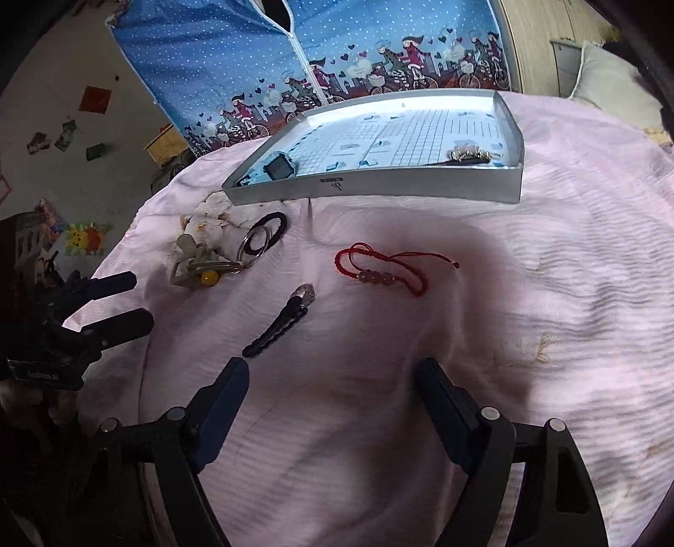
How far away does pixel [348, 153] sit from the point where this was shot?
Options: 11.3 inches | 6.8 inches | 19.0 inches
11.3 inches
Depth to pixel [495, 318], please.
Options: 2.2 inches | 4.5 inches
4.5 inches
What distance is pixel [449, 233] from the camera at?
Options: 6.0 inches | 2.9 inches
6.0 inches
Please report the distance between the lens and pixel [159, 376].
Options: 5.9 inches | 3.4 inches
5.9 inches
